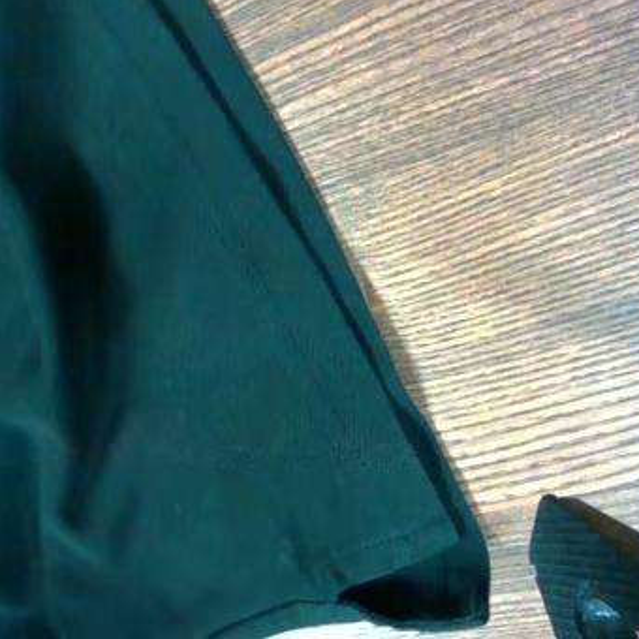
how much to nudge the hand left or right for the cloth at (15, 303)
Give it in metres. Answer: Left by 0.087 m
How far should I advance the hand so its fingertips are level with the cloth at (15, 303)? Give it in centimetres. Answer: Approximately 12.0 cm
